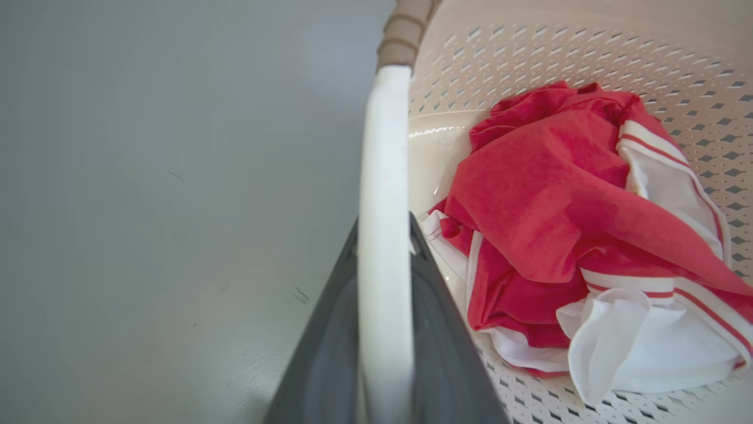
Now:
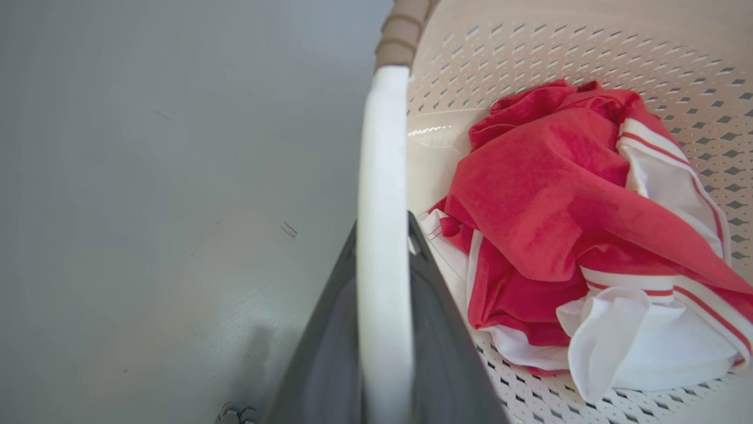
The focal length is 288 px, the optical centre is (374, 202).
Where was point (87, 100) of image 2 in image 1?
[110, 141]
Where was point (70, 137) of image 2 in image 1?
[89, 177]
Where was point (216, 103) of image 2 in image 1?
[240, 149]
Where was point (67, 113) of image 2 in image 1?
[89, 153]
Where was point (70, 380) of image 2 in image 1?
out of view
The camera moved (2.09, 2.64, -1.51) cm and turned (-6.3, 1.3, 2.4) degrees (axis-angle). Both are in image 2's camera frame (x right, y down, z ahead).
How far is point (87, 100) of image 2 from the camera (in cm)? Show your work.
In image 1: (110, 141)
Lens distortion: too large to triangulate
Depth by eye ≈ 30.3 cm
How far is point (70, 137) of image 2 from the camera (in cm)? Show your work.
In image 1: (89, 177)
Lens distortion: too large to triangulate
Depth by eye ≈ 30.0 cm
